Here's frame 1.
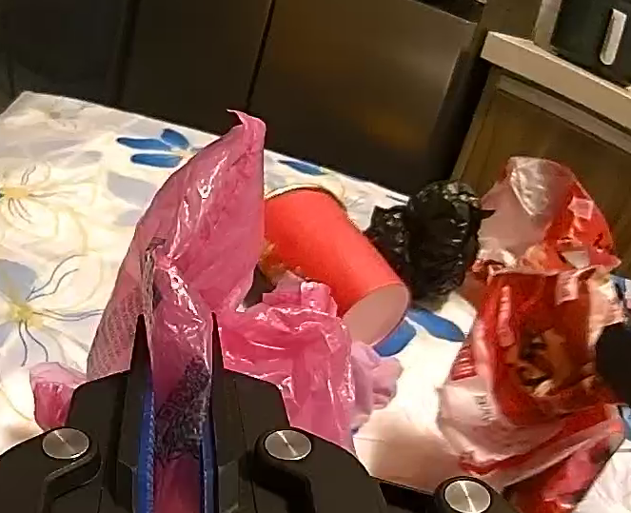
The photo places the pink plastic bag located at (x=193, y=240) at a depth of 10.9 centimetres.
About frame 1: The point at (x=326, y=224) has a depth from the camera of 31.0 centimetres.
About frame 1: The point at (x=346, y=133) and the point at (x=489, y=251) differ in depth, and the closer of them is the point at (x=489, y=251).
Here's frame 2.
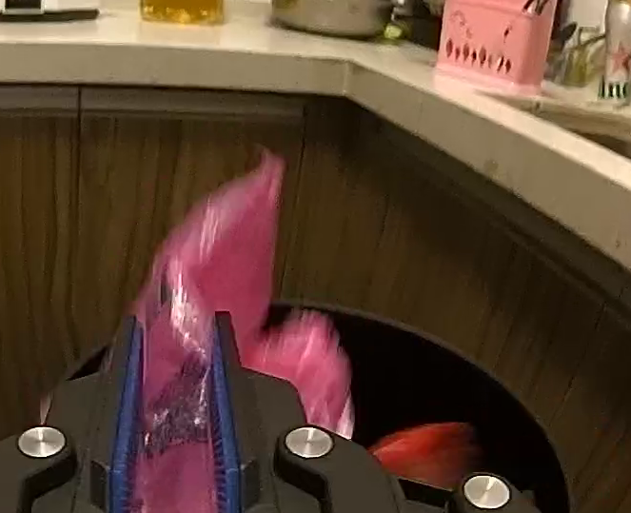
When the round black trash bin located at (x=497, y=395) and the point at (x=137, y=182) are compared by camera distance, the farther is the point at (x=137, y=182).
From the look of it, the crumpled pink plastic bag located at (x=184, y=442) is 10.4 centimetres from the camera.
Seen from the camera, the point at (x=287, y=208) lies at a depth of 80.7 centimetres.
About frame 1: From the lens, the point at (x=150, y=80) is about 118.9 centimetres away.
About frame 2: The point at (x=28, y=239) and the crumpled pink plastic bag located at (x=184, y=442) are 67.7 centimetres apart.
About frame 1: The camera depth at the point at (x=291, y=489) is 7.5 centimetres.
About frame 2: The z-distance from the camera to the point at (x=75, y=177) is 67.3 centimetres.
